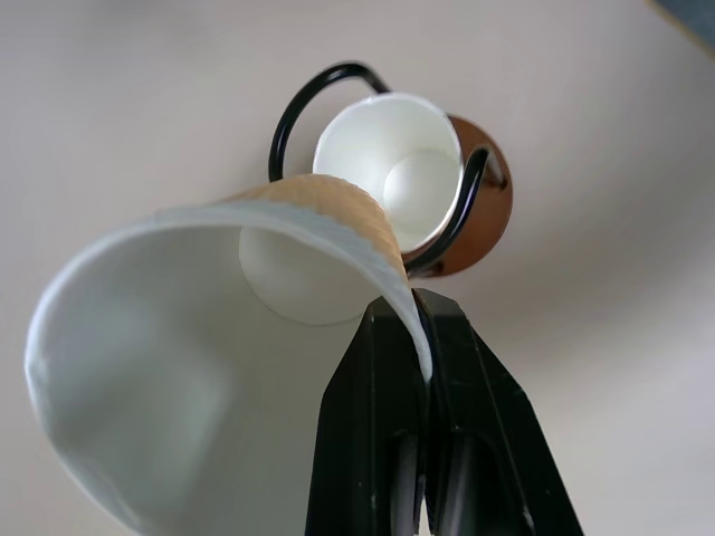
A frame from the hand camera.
farther object (the spot at pixel 709,350 | the spot at pixel 237,237): The spot at pixel 709,350.
distance camera to the spot at pixel 56,334: 2.7 inches.
more distant of the spot at pixel 704,305 / the spot at pixel 93,432: The spot at pixel 704,305.
the spot at pixel 425,388 depth: 2.6 inches.
camera range to the spot at pixel 410,393: 2.4 inches.
range the spot at pixel 410,393 to the spot at pixel 704,305: 10.1 inches.
straight-line distance the spot at pixel 93,432 to the spot at pixel 709,350: 11.5 inches.
